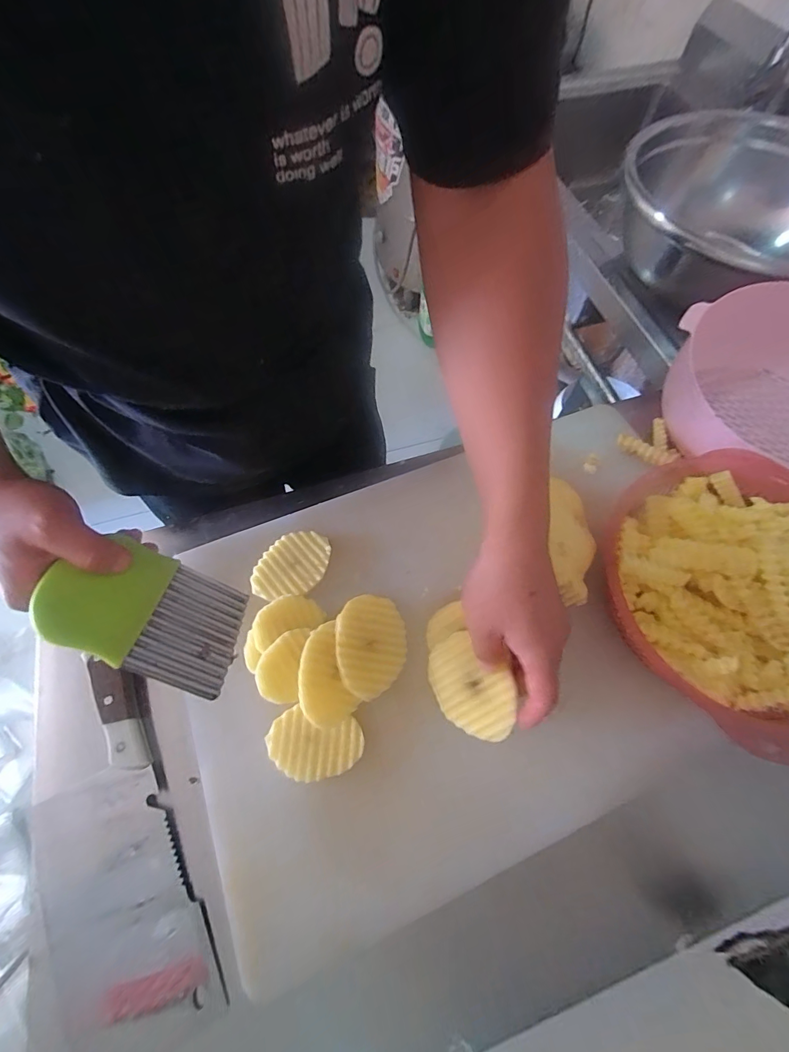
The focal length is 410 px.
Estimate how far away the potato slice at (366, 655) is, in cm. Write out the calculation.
Endpoints: (368, 594), (368, 702)
Real span ≈ 9.7 cm
Apparent span = 702 - 594 = 108 px
Distance = focal length · real span / apparent span = 410 · 9.7 / 108 = 36.8 cm
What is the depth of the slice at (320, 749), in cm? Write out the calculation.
Endpoints: (265, 742), (364, 742)
Real span ≈ 8.4 cm
Apparent span = 364 - 265 = 99 px
Distance = focal length · real span / apparent span = 410 · 8.4 / 99 = 34.8 cm
